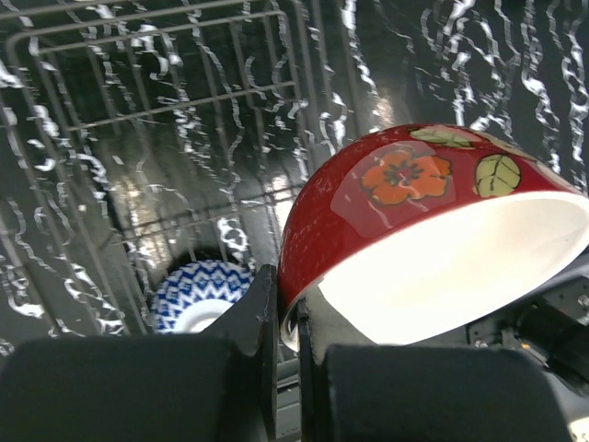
[request] From this vantage point, how far off is point (543,115) in inches? Format: JSON
[reply] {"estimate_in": 16.9}
[request] distance camera point (507,219)
Measure in inches. Format: JSON
[reply] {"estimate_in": 5.9}
[request] In terms of distance from the camera, by what margin does point (467,115) exceed point (459,189) in inches? Format: JSON
[reply] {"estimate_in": 12.4}
[request] How far away does point (142,61) sit from the point where this was shot in inches? Format: JSON
[reply] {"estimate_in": 12.7}
[request] Say whether point (75,273) is located less than 10 inches from the camera that shot this. Format: JSON
[reply] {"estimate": false}
[request] In this photo, does point (175,291) lie less than 6 inches from the point the shot was taken from? Format: JSON
[reply] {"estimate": false}
